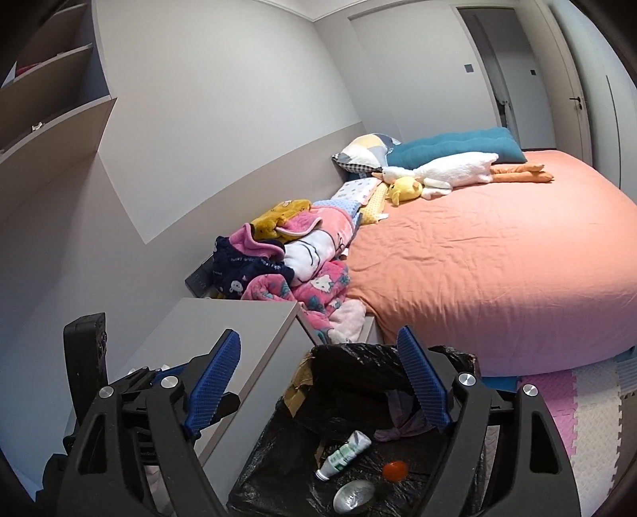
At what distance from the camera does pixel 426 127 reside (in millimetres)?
2129

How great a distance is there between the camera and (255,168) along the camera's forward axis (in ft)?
3.432

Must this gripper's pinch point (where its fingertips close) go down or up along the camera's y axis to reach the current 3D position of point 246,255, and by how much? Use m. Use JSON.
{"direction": "up", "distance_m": 0.074}

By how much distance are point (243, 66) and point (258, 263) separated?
1154mm

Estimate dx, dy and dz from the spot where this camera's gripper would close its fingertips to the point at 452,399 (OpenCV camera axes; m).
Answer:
(0.044, 0.009, -0.064)

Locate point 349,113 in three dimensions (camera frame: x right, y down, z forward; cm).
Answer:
(30.2, -156.2, 210.0)

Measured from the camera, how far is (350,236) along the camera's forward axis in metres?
1.090

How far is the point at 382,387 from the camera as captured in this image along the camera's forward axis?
1.436 ft

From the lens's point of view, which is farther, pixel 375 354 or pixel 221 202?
pixel 221 202

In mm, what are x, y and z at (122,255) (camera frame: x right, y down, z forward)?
(-584, -39, 550)

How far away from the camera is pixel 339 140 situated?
182.7cm

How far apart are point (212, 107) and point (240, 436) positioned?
1146 millimetres

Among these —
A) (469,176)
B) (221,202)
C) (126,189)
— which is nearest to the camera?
(126,189)

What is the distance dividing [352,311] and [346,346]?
0.332 m

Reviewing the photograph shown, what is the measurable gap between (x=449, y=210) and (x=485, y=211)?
7.37 inches

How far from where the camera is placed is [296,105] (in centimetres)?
134.9

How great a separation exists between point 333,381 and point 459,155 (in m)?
1.412

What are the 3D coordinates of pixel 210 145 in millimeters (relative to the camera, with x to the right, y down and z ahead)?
(-441, -497, 828)

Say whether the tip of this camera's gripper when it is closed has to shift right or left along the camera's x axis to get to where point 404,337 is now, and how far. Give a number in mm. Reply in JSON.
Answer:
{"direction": "right", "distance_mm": 38}

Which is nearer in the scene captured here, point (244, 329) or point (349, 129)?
point (244, 329)

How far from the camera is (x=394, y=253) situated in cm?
94.5

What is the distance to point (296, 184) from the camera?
1.300 m

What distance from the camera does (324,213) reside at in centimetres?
101.4

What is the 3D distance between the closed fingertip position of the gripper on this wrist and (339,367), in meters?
0.366

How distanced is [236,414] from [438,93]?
290.6 cm

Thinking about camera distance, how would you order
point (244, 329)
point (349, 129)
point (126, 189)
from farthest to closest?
1. point (349, 129)
2. point (126, 189)
3. point (244, 329)

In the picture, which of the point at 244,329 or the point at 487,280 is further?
the point at 487,280
